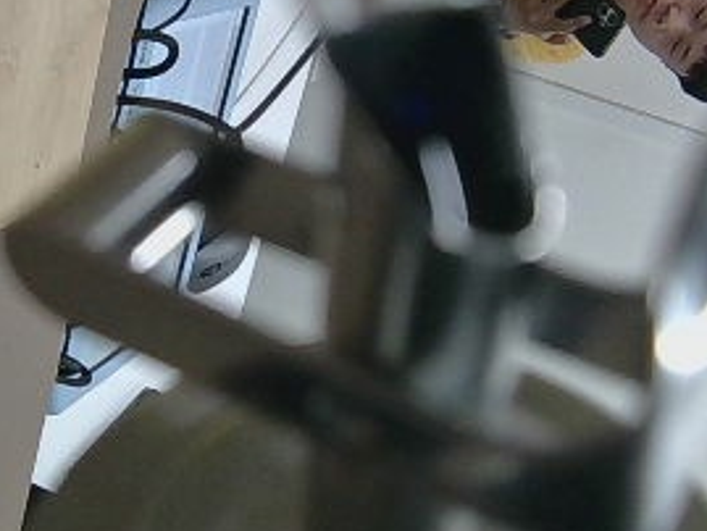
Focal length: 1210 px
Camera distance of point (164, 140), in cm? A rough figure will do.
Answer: 17 cm
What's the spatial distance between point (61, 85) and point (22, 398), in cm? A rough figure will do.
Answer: 19 cm
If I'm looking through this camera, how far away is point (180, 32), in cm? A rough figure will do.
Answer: 78 cm
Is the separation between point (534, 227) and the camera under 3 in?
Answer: no
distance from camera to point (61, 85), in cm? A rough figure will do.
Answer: 44 cm
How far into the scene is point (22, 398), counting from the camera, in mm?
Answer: 565 mm
